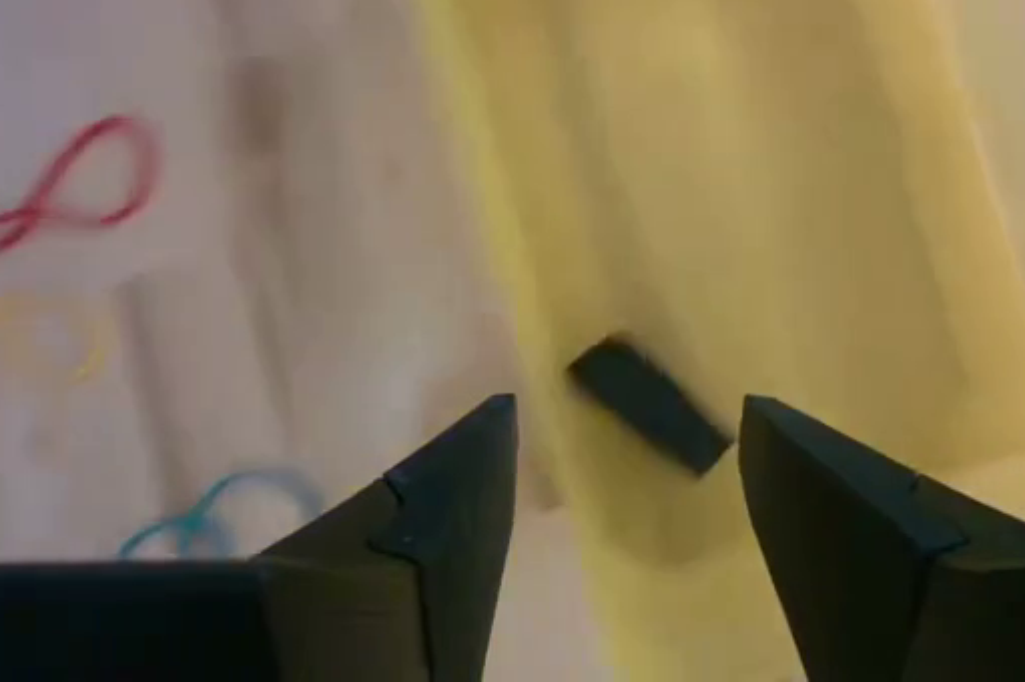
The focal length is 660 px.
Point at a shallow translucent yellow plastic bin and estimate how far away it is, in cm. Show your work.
Location: (713, 119)
Edges: (519, 341), (998, 221)
Apparent span = √((998 - 519)² + (341 - 221)²) = 494 px
Actual span ≈ 17.6 cm
Distance from the camera = focal length × actual span / apparent span = 660 × 17.6 / 494 = 23.5 cm
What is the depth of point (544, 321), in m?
0.223
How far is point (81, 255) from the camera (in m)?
0.220
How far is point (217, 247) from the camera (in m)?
0.222
